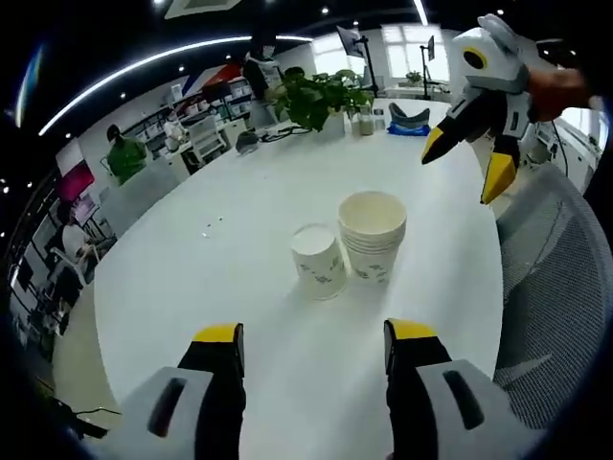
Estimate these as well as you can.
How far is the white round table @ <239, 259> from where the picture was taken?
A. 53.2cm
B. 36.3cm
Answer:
B
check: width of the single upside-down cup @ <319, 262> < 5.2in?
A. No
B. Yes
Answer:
B
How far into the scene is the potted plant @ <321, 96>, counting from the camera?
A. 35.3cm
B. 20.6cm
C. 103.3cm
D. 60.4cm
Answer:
D
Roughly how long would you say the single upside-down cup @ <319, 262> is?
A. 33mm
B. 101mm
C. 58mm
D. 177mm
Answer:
B
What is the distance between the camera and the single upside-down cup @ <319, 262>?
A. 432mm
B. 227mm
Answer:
B
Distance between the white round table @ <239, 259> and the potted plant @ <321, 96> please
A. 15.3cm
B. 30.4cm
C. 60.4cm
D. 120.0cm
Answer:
C
